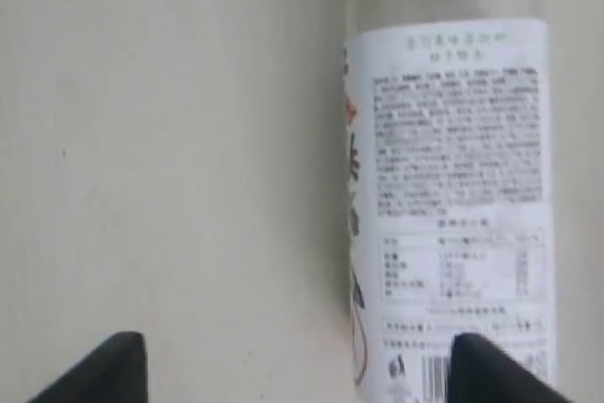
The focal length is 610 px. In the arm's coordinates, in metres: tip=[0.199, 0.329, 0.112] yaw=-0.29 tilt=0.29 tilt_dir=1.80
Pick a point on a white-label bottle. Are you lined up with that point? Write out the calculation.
White-label bottle: at (446, 182)
Going straight down, the gripper lands at: (340, 255)
Error right in the picture ≈ 0.034 m
Error up in the picture ≈ 0.035 m
Picture right, in the arm's axes = (cos(yaw), sin(yaw)) = (cos(-0.29), sin(-0.29)) = (0.958, -0.286)
Picture up, in the arm's axes = (-sin(yaw), cos(yaw)) = (0.286, 0.958)
Move = error right × picture right + error up × picture up = 0.034 × (0.958, -0.286) + 0.035 × (0.286, 0.958) = (0.043, 0.024) m
New position = tip + move = (0.199, 0.329) + (0.043, 0.024) = (0.242, 0.353) m
Length of the move = √(0.043² + 0.024²) = 0.049 m
Lined up (within 0.02 m)? 0.049 ≥ 0.02, so no
